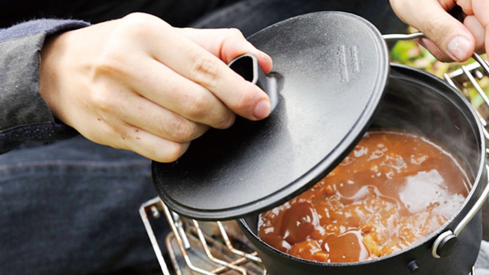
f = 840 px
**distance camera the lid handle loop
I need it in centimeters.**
Roughly 52.0 cm.

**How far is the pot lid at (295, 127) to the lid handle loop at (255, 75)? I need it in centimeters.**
Roughly 4.1 cm.

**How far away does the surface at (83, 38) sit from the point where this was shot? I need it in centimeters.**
Roughly 55.7 cm.

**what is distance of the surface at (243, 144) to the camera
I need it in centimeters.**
Roughly 53.7 cm.

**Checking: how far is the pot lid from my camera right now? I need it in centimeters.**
Roughly 52.8 cm.

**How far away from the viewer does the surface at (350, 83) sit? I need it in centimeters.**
Roughly 53.0 cm.

